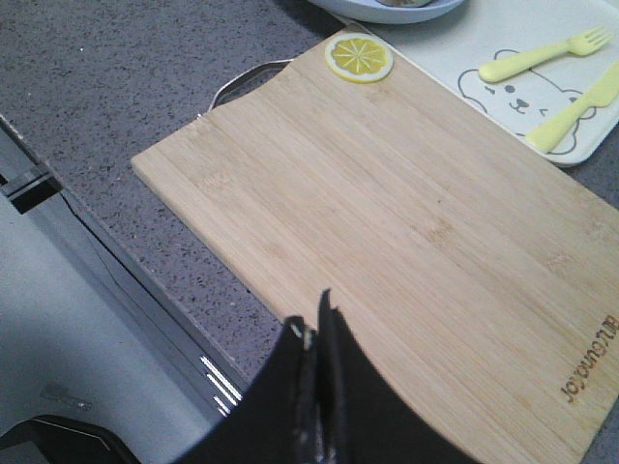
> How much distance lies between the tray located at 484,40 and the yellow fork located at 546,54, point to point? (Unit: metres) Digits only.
0.059
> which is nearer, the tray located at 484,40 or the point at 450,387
point at 450,387
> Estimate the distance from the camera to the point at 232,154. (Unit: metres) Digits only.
0.349
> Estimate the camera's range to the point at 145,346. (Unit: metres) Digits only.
1.095
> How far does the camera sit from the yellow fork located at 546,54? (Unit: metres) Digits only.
0.451
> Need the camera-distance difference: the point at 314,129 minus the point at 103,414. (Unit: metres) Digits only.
-0.656
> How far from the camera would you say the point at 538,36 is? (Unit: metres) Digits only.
0.479
